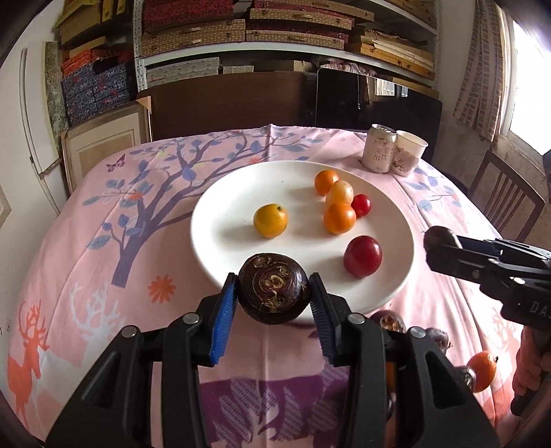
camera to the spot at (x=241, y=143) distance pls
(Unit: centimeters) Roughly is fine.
Somewhere near 44 centimeters.
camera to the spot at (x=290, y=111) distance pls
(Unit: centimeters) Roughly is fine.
Somewhere near 100 centimeters.
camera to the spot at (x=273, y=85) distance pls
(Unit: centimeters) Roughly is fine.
Somewhere near 91 centimeters.
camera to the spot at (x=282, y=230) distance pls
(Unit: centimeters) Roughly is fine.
Somewhere near 23 centimeters.
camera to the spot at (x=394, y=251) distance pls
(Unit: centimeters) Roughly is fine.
Somewhere near 21 centimeters.
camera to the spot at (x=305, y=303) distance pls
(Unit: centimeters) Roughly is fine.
Somewhere near 11 centimeters.
